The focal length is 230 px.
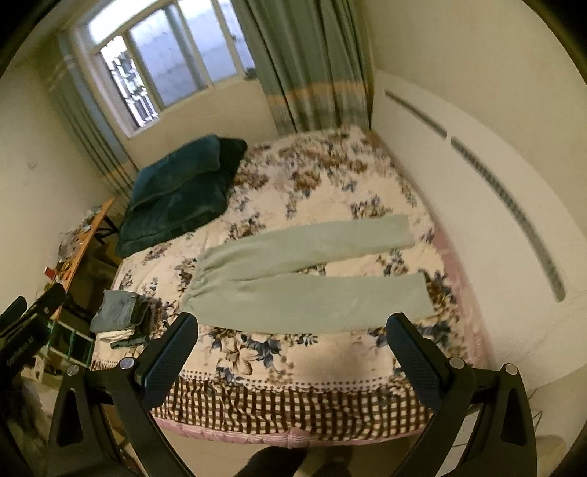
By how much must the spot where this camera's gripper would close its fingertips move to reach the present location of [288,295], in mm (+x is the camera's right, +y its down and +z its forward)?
(-12, 111, 590)

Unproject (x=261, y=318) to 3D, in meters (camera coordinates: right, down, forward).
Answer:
(-0.093, 0.215, 0.687)

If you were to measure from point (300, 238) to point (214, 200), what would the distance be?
1.758ft

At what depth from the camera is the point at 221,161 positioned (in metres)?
1.261

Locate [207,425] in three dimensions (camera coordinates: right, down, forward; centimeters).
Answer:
(-25.2, 52.8, 49.5)

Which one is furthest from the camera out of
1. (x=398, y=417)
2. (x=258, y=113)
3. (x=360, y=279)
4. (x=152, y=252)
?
(x=258, y=113)

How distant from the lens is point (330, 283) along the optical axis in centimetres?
71.6

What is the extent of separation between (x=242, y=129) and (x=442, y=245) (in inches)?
66.05

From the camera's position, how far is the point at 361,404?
0.476 metres

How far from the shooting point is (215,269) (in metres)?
0.870

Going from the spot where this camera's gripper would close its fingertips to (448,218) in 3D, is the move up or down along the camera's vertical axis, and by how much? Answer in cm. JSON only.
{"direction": "up", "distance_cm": 15.5}

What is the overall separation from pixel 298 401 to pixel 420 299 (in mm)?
458

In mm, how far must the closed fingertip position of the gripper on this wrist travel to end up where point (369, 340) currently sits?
548

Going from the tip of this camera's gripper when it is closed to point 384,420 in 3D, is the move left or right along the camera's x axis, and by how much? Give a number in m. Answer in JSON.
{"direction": "right", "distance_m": 0.241}

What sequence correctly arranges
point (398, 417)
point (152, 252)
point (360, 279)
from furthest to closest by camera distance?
point (152, 252) > point (360, 279) > point (398, 417)

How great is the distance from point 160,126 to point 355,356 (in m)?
2.176

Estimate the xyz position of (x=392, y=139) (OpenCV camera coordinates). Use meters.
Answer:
(0.591, -0.650, 1.121)

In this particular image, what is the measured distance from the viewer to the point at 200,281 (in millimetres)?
840

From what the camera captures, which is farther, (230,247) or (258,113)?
(258,113)

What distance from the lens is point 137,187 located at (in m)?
1.159

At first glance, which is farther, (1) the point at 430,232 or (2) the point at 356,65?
(2) the point at 356,65

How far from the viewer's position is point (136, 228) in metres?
1.109

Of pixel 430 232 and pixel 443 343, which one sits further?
pixel 430 232

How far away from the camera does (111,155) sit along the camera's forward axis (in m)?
1.516

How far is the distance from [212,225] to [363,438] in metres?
1.052

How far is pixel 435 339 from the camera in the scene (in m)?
0.500

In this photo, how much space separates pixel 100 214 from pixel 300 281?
1.843 m
